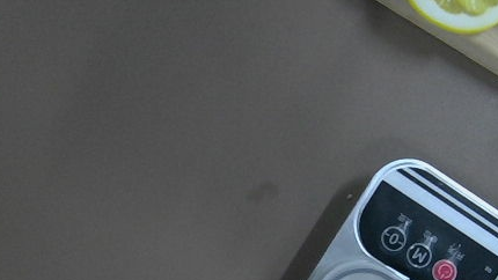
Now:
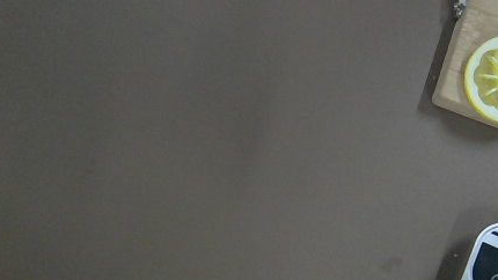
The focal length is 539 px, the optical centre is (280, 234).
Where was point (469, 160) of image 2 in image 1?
[393, 74]
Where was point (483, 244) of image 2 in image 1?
[382, 184]
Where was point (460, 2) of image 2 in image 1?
out of view
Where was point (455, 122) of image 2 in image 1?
[385, 20]
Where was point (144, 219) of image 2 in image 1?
out of view
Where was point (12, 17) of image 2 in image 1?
out of view
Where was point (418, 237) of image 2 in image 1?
[306, 163]
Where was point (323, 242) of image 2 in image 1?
[177, 146]
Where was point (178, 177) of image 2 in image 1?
out of view
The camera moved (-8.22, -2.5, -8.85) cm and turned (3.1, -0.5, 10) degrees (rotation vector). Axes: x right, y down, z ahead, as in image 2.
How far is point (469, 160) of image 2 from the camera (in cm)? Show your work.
Same point in image 1: (393, 74)
Lens distortion: small
Without the rotation = (393, 74) rotated by (-3.1, 0.5, -10) degrees = (370, 88)
Parallax in x = 370 - 469 = -99 px
Pixels from centre = 370 - 280 = 90 px
Depth = (focal length · move right - pixels from centre · move ahead) / parallax = (539 · (-8.22) - 90 · (-8.85)) / (-99) = (-4430.58 - (-796.5)) / (-99) = -3634.08 / (-99) = 36.7 cm
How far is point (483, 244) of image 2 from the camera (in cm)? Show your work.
Same point in image 1: (382, 184)
Lens distortion: small
Without the rotation = (382, 184) rotated by (-3.1, 0.5, -10) degrees = (379, 196)
Parallax in x = 379 - 483 = -104 px
Pixels from centre = 379 - 280 = 99 px
Depth = (focal length · move right - pixels from centre · move ahead) / parallax = (539 · (-8.22) - 99 · (-8.85)) / (-104) = (-4430.58 - (-876.15)) / (-104) = -3554.43 / (-104) = 34.2 cm
